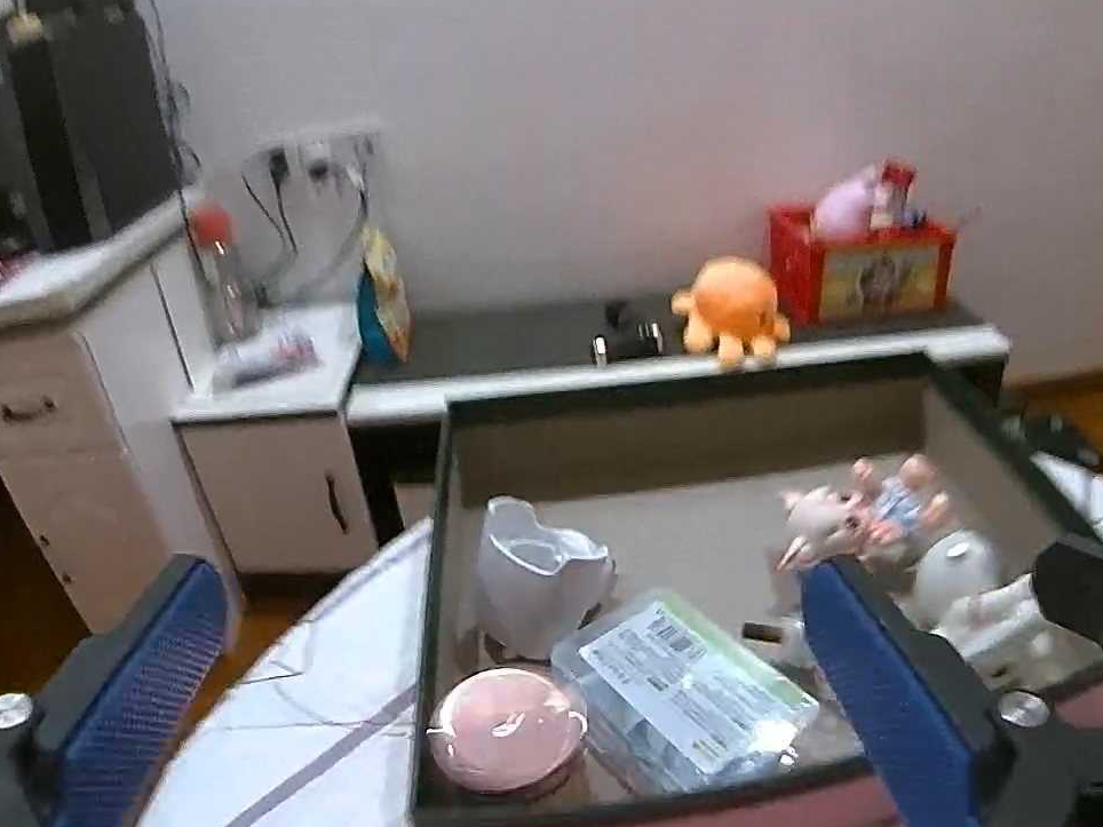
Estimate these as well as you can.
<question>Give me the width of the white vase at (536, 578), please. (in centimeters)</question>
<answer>Roughly 5.0 centimeters.</answer>
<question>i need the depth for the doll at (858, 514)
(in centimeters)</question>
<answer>Roughly 27.7 centimeters from the viewpoint.</answer>
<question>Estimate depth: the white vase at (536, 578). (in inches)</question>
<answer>I'd say 10.1 inches.</answer>
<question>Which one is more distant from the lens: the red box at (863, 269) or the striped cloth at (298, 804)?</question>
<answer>The red box, I'd say.</answer>
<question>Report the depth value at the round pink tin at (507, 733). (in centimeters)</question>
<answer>Estimated at 19.1 centimeters.</answer>
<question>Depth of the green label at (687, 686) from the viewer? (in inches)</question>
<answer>Close to 8.6 inches.</answer>
